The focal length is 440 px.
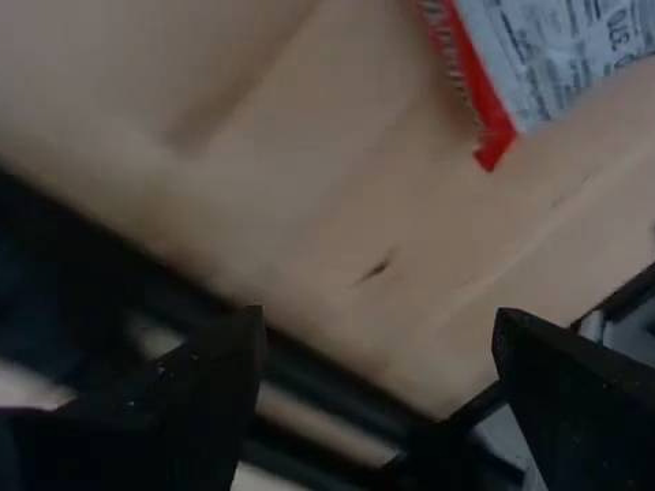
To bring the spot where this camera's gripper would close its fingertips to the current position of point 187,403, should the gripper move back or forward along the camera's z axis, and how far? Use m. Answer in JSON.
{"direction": "back", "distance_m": 0.044}

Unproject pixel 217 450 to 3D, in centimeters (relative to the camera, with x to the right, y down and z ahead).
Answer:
(-1.9, 3.6, 7.8)

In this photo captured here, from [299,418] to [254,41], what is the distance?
211 mm

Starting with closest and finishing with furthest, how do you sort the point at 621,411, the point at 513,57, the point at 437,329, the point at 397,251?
the point at 621,411 < the point at 513,57 < the point at 397,251 < the point at 437,329

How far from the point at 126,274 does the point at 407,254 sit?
0.129 metres

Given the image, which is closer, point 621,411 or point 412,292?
point 621,411

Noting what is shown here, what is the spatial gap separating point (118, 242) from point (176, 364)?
14.3 centimetres

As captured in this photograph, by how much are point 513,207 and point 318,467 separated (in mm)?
204

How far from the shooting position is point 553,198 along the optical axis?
206 mm

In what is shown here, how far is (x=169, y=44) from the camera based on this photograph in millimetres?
162

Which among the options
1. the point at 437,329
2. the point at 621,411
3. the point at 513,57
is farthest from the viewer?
the point at 437,329

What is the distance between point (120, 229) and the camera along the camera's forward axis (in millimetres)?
200

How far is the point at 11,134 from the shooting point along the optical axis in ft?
0.575

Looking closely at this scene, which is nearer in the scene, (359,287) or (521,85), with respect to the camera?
(521,85)

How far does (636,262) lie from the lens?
230mm

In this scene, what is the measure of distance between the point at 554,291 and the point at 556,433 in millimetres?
179

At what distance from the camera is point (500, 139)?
6.86 inches

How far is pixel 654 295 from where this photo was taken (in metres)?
0.238

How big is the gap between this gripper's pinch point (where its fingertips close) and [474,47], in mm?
97

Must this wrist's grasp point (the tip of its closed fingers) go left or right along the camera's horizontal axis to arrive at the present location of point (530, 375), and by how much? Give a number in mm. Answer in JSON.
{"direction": "right", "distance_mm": 26}

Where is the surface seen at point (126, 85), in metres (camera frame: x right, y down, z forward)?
(-0.076, -0.060, 0.168)

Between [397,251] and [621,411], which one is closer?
[621,411]

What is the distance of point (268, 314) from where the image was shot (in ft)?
0.759

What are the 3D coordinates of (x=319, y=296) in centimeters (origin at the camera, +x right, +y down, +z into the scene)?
(-0.4, 2.6, 22.8)

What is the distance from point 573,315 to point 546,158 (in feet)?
0.340

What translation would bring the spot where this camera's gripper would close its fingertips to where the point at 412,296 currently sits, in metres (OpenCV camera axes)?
(0.031, 0.007, 0.123)

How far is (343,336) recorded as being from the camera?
0.243 metres
